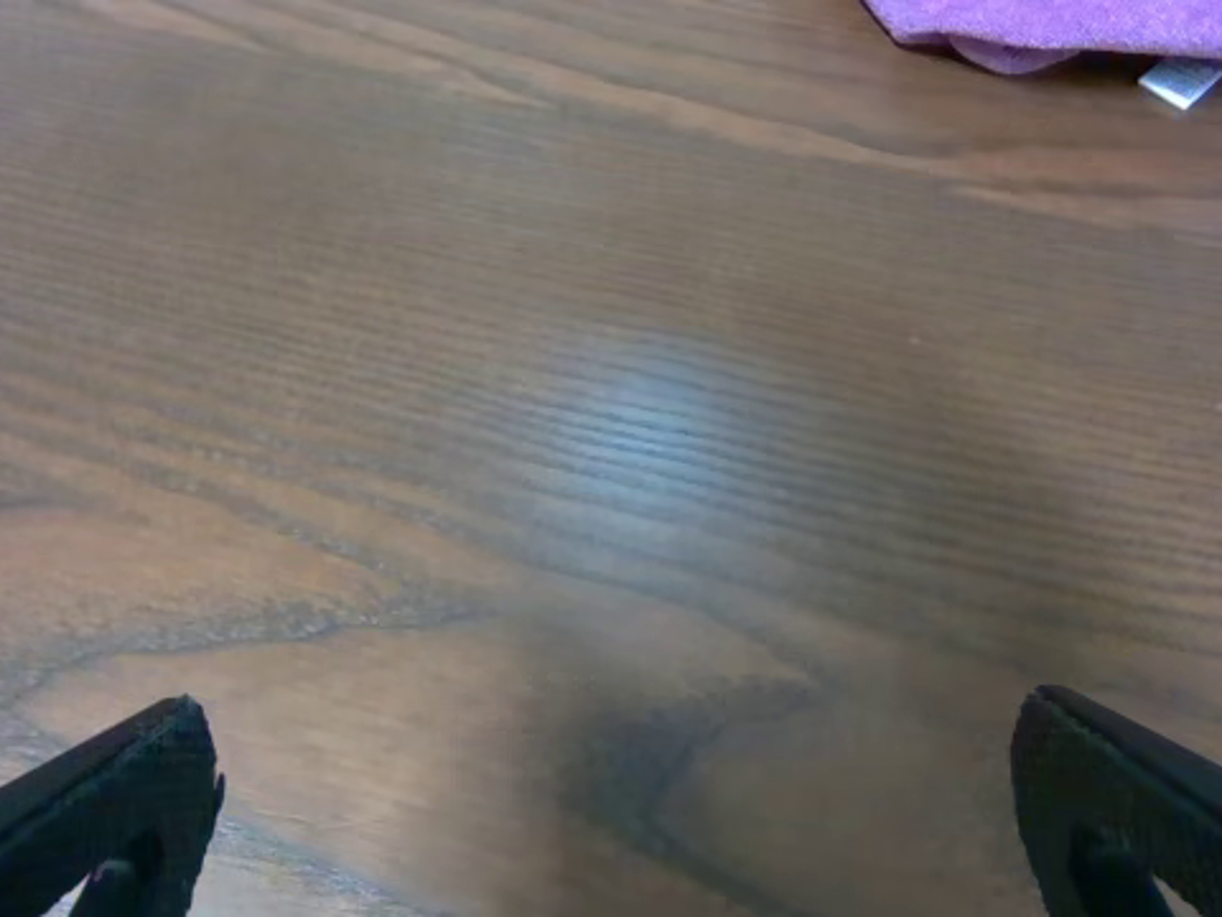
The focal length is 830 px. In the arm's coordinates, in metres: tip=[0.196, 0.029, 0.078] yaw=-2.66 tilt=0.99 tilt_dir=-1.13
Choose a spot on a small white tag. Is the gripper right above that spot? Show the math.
Small white tag: at (1177, 80)
Where the gripper would land: (568, 851)
Gap right in the image ≈ 0.229 m
Gap up in the image ≈ 0.273 m
Image right, in the arm's axes = (cos(yaw), sin(yaw)) = (cos(-2.66), sin(-2.66)) = (-0.886, -0.463)
Image up, in the arm's axes = (-sin(yaw), cos(yaw)) = (0.463, -0.886)
Move = gap right × image right + gap up × image up = 0.229 × (-0.886, -0.463) + 0.273 × (0.463, -0.886) = (-0.076, -0.348) m
Target = tip + move = (0.196, 0.029) + (-0.076, -0.348) = (0.120, -0.319) m
Length of the move = √((-0.076)² + (-0.348)²) = 0.356 m
Lined up (within 0.02 m)? 0.356 ≥ 0.02, so no
